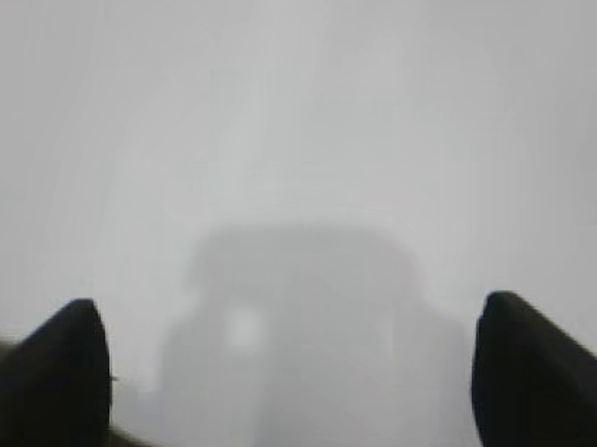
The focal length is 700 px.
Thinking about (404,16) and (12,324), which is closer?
(12,324)

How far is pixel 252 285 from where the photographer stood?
0.275m

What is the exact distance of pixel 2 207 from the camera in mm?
287

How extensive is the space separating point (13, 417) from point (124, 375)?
188 millimetres

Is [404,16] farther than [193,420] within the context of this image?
Yes

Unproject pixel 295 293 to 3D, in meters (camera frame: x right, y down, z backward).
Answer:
(-0.001, 0.027, -0.274)

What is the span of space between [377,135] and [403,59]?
3.8 centimetres

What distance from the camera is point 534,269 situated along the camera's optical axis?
0.274 metres

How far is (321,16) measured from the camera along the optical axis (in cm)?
31.2

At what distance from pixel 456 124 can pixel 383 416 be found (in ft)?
0.401

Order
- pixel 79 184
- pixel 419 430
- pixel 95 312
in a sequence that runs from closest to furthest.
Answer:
pixel 95 312 → pixel 419 430 → pixel 79 184

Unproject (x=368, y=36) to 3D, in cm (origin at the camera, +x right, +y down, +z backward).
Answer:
(3.1, -8.2, -30.8)

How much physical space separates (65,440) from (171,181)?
19.6 centimetres

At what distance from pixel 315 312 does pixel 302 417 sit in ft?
0.127

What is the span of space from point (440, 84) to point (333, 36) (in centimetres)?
5.2

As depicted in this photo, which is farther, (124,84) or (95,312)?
(124,84)

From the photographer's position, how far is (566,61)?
11.88 inches

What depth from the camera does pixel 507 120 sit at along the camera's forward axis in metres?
0.294

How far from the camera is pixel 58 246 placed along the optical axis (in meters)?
0.282

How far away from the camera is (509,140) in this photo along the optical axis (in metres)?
0.292

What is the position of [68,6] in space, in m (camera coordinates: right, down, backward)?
(-0.103, -0.097, -0.316)

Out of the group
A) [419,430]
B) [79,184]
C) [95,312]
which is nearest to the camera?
[95,312]

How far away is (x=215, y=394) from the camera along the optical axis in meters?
0.263
